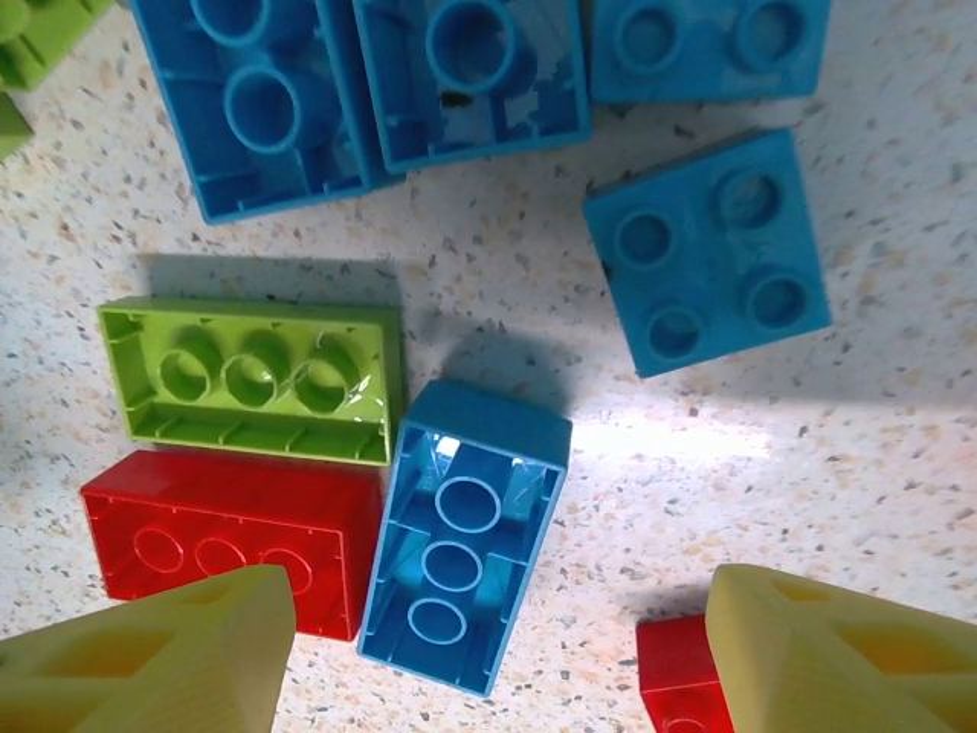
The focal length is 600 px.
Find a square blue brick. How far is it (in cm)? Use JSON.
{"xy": [706, 252], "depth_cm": 9.3}
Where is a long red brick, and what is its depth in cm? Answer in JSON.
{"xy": [216, 535], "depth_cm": 13.4}
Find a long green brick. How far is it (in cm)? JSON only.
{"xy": [252, 374], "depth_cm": 13.0}
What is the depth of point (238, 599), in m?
0.08
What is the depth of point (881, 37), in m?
0.09
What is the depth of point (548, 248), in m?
0.12
